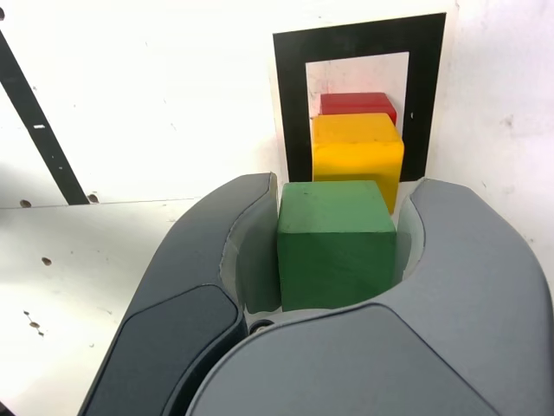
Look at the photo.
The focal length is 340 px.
how much deeper in the frame is the spot at (46, 373) than the spot at (275, 116)
I need it in millimeters. Answer: 221 millimetres
distance camera the spot at (35, 230)
I need it in millimeters. Answer: 304 millimetres
Is the spot at (512, 129) less than 100 millimetres out from the lens? Return a boolean. Answer: false
At what distance from the camera does the spot at (393, 77) appear? I need it in millimeters. Answer: 207 millimetres
Length of the straight line joining the spot at (512, 129) and the spot at (275, 116)? I need it in millimeters. Answer: 155 millimetres
Give the 3D distance separating the spot at (155, 128) and the spot at (393, 77). I need it in millimeters. Answer: 163 millimetres
